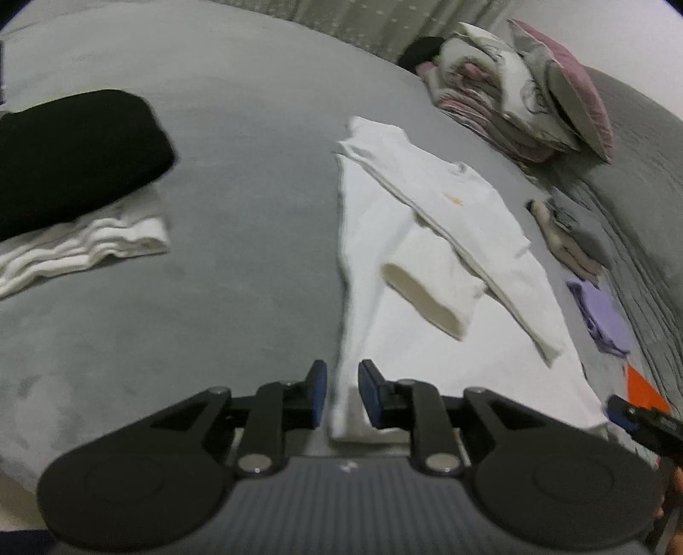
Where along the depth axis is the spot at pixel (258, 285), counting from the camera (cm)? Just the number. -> 20
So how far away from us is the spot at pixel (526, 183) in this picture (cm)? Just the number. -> 85
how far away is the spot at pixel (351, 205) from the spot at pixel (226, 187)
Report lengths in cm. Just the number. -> 11
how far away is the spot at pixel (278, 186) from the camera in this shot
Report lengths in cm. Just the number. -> 27
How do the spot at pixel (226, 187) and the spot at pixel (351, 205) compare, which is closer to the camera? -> spot at pixel (226, 187)
